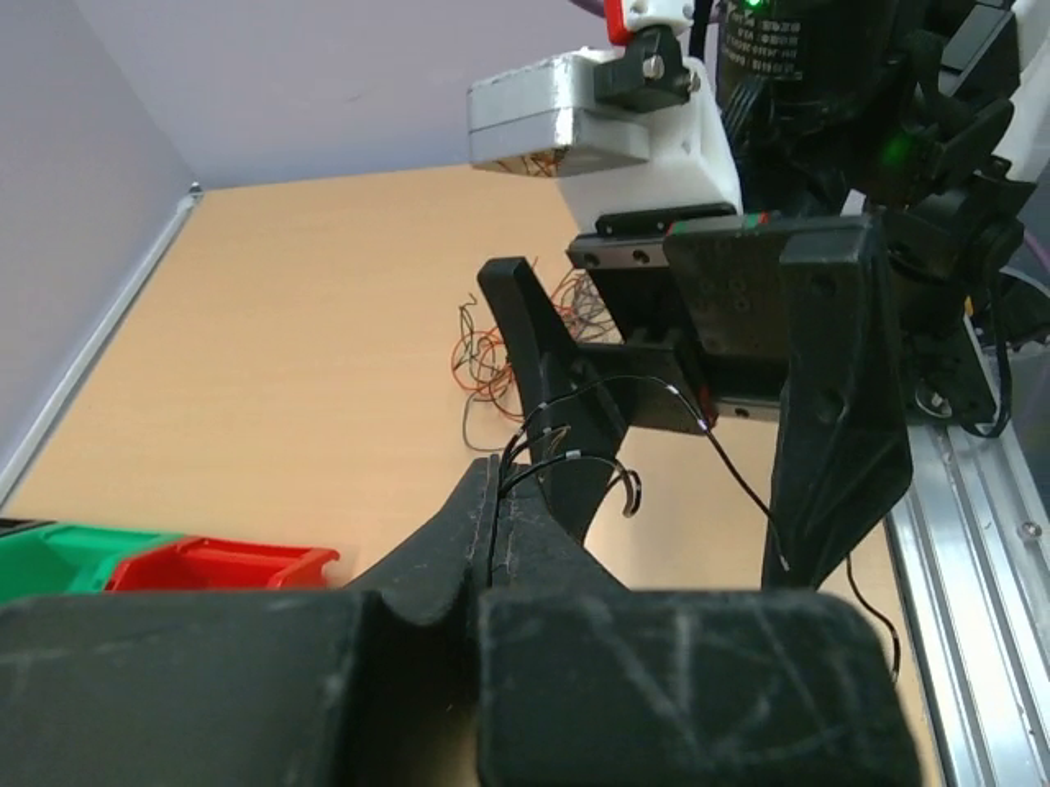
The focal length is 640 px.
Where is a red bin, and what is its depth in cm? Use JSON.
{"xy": [191, 564], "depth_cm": 44.3}
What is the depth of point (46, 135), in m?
0.627
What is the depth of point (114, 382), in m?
0.624
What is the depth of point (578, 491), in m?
0.251
